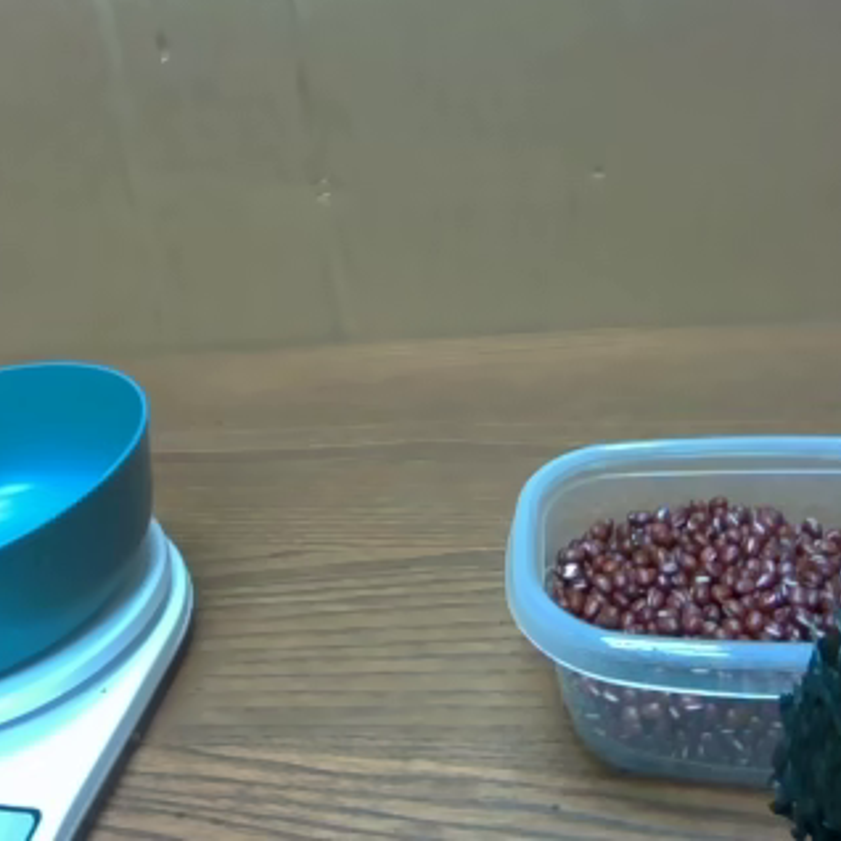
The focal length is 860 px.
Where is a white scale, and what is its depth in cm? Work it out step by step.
Pixel: (56, 718)
Endpoints: (23, 666), (135, 736)
Apparent size = √((135 − 23)² + (736 − 666)²) = 132 px
True size ≈ 4.9 cm
Depth = focal length × true size / apparent size = 860 × 4.9 / 132 = 31.9 cm
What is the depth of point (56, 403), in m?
0.412
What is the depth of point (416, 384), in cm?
57.8
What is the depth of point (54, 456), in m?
0.419
